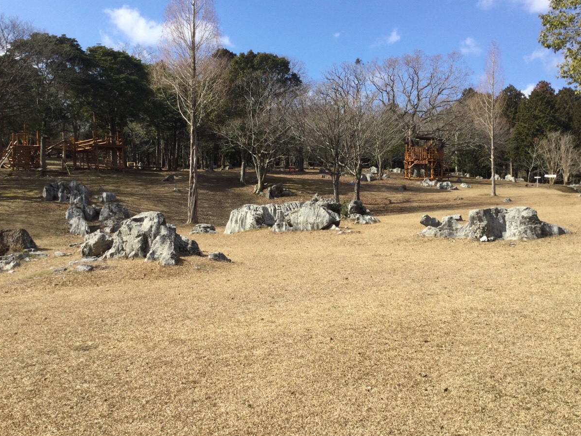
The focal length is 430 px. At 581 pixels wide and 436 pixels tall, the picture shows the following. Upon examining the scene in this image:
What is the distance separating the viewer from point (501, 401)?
12.4ft

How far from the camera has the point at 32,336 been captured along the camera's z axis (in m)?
5.67

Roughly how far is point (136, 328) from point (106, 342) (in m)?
0.55

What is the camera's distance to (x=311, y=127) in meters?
24.6

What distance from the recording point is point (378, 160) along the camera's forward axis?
134 ft

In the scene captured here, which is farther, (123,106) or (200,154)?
(200,154)

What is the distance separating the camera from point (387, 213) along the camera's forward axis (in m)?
24.1

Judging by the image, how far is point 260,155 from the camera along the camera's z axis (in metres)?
29.8

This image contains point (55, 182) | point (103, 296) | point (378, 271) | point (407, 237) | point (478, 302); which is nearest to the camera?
point (478, 302)

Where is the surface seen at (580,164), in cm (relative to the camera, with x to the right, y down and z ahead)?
(2984, -552, 4433)

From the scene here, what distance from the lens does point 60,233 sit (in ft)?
54.8

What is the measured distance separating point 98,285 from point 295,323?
477 centimetres

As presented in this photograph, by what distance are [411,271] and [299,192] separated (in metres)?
22.4

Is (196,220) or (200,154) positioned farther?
(200,154)

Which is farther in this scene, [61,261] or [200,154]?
[200,154]

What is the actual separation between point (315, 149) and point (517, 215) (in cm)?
1720

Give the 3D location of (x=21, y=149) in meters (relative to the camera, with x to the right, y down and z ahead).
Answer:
(-18.98, -4.86, 30.57)

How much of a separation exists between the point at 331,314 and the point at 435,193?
30.4 metres

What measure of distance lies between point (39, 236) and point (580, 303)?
54.3 ft

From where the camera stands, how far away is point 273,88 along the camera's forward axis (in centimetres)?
3231

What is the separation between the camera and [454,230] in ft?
42.6

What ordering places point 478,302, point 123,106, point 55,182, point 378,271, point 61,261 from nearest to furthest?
point 478,302 < point 378,271 < point 61,261 < point 55,182 < point 123,106

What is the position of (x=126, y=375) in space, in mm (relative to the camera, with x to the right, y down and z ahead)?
(-1667, 1593, 4398)
